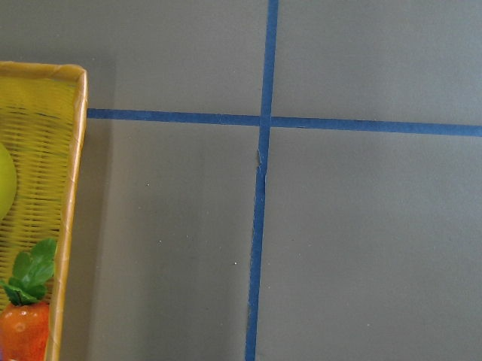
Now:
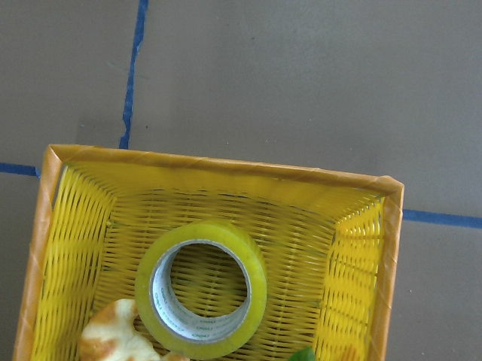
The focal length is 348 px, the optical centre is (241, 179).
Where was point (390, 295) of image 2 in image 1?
[73, 170]
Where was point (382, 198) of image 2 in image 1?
[72, 86]
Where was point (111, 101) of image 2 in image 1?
out of view
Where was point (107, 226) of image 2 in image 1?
out of view
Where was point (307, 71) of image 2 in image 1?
out of view
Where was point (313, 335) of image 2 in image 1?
[60, 228]
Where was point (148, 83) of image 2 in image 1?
out of view
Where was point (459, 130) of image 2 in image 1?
[188, 36]
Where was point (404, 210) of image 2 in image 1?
[141, 111]
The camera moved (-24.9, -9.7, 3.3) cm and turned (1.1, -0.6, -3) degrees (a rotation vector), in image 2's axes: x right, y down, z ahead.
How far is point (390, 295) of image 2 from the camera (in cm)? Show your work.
Match in image 1: (73, 170)
Lens distortion: small
Without the rotation = (73, 170) rotated by (-1.1, 0.6, 3) degrees = (78, 168)
Disparity in x = 78 - 390 = -312 px
Pixels from centre = 78 - 241 = -163 px
Depth = (focal length · move right - pixels from centre · move ahead) / disparity = (348 · (-24.9) - (-163) · 3.3) / (-312) = (-8665.2 - (-537.9)) / (-312) = -8127.3 / (-312) = 26.0 cm
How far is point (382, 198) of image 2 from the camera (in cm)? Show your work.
Match in image 1: (72, 86)
Lens distortion: small
Without the rotation = (72, 86) rotated by (-1.1, 0.6, 3) degrees = (82, 85)
Disparity in x = 82 - 382 = -300 px
Pixels from centre = 82 - 241 = -159 px
Depth = (focal length · move right - pixels from centre · move ahead) / disparity = (348 · (-24.9) - (-159) · 3.3) / (-300) = (-8665.2 - (-524.7)) / (-300) = -8140.5 / (-300) = 27.1 cm
